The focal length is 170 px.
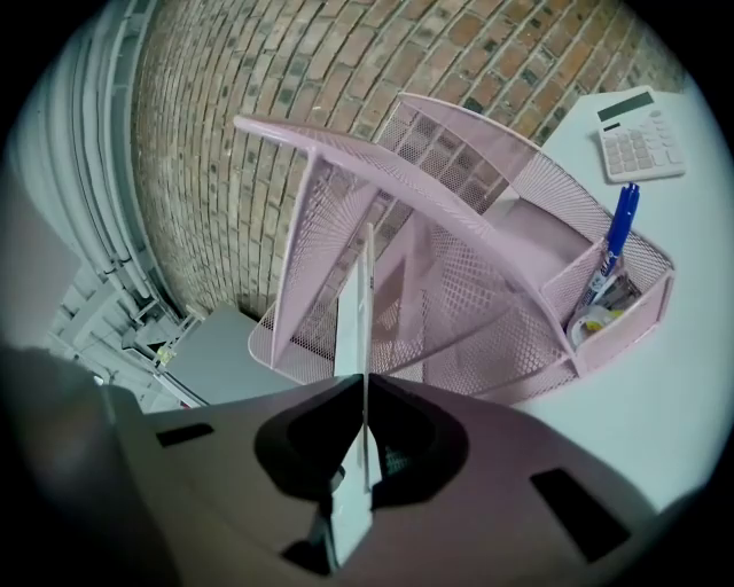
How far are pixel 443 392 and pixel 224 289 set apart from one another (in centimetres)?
117.3

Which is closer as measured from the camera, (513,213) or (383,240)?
(513,213)

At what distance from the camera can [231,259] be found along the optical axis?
68.2 centimetres

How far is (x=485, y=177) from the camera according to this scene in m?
0.312

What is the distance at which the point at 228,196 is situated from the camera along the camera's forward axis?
1.561 feet

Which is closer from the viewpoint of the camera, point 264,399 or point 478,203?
point 264,399

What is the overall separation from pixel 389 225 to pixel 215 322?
95.3 cm

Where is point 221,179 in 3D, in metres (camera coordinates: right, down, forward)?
(-0.497, -0.382, 0.435)

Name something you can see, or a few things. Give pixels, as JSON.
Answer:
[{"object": "blue pen", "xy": [618, 240]}, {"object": "notebook", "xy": [353, 334]}]

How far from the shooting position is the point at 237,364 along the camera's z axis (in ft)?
2.219

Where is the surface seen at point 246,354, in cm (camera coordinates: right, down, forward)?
(-58.6, 32.2, 72.3)

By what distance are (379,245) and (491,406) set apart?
18.40 inches

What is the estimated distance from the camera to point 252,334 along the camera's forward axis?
192 mm

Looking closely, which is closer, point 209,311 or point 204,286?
point 204,286

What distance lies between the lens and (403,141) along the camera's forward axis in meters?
0.310

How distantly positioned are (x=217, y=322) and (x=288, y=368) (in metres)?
0.871

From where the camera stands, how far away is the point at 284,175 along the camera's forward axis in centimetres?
41.0

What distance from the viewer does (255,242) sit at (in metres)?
0.587
